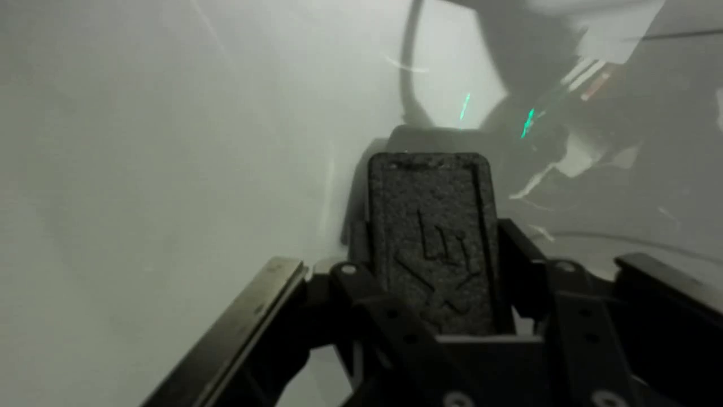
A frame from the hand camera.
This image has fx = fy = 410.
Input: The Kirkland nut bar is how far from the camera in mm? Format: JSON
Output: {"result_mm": null}
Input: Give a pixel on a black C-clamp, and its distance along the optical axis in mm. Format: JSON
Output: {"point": null, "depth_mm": null}
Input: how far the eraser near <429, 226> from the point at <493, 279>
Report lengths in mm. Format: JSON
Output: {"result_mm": 29}
